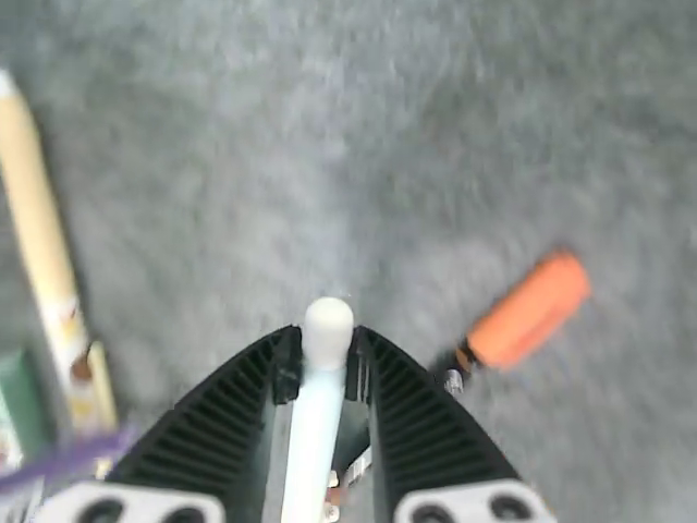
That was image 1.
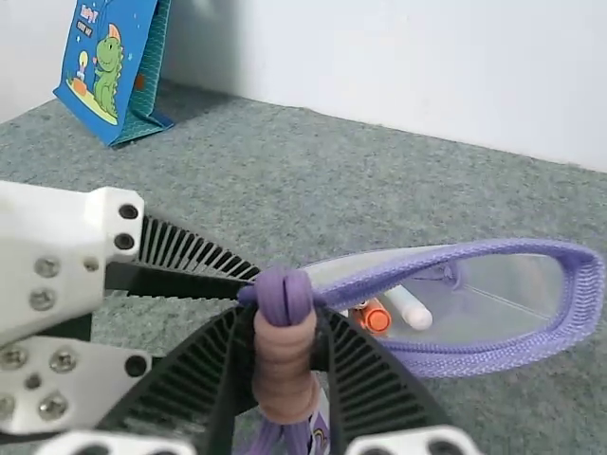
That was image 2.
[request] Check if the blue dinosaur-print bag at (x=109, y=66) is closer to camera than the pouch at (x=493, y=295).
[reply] nope
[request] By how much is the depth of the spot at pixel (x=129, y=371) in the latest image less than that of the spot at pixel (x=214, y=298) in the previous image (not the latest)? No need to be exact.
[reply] 4 cm
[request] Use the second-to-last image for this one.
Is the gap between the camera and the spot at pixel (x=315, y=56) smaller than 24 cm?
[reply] yep
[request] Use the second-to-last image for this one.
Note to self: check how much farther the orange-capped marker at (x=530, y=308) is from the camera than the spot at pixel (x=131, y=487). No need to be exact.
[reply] ~8 cm
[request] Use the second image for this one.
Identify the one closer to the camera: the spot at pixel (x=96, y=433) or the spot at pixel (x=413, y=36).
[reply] the spot at pixel (x=96, y=433)
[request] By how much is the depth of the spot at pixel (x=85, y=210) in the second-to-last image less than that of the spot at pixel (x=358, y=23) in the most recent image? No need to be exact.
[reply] 33 cm
